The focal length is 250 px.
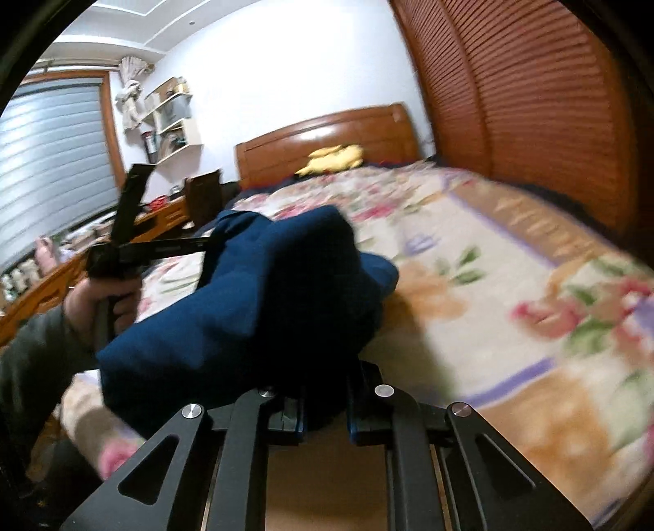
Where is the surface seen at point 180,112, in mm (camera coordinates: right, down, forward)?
(-1290, -1435, 1717)

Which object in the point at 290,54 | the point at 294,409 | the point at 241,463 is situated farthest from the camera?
the point at 290,54

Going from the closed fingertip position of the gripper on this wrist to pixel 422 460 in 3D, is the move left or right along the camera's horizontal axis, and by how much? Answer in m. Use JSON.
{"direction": "right", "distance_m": 0.022}

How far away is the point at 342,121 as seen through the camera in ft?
5.65

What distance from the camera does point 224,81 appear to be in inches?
64.11

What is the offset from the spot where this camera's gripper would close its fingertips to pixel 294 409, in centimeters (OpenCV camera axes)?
(-1.1, 0.6, -5.6)

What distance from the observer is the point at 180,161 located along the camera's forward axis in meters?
1.93

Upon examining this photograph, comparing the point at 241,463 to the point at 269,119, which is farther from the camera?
the point at 269,119

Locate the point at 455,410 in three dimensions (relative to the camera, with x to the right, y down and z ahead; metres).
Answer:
(0.039, 0.041, 0.064)

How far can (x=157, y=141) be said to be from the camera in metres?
1.85

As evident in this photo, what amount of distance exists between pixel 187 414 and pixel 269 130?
6.976 ft

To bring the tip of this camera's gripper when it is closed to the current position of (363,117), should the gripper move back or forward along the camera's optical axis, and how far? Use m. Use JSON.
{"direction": "forward", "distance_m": 1.563}

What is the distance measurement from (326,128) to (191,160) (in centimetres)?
120.7

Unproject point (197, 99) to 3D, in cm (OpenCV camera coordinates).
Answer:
(-112.9, -153.9, 169.9)

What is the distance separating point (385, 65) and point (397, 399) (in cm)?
222.8

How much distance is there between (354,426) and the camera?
0.218ft

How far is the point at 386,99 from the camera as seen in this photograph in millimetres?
1627

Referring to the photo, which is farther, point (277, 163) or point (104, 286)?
point (277, 163)

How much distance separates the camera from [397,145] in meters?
1.73

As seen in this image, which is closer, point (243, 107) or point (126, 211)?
point (126, 211)

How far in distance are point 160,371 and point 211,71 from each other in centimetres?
251.4

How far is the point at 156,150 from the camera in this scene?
6.173 feet

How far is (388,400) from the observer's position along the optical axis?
0.233ft

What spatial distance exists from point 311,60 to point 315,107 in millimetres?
441

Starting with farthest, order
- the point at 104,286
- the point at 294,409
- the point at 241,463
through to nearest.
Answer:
1. the point at 104,286
2. the point at 294,409
3. the point at 241,463

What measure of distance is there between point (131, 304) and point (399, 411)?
298 millimetres

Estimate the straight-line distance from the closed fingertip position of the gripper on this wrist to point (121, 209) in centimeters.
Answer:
26.4
